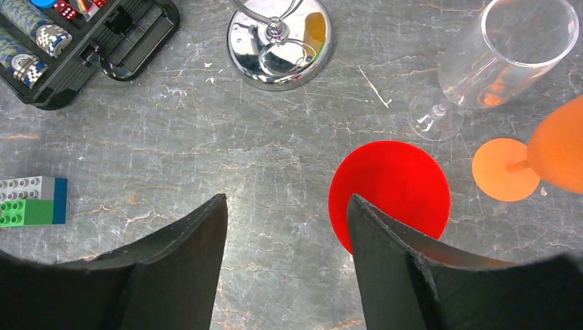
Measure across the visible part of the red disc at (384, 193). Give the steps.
Actual span ≈ 8.0 cm
Edges: (328, 203), (448, 183)
Apparent span = √((448 − 328)² + (203 − 183)²) = 122 px
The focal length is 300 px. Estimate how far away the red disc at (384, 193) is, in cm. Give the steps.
Depth = focal length × actual span ÷ apparent span = 300 × 8.0 ÷ 122 = 19.7 cm
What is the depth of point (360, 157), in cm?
21.0
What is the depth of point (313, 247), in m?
0.361
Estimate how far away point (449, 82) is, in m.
0.251
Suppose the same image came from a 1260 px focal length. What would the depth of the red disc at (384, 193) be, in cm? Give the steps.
Depth = focal length × actual span ÷ apparent span = 1260 × 8.0 ÷ 122 = 82.6 cm
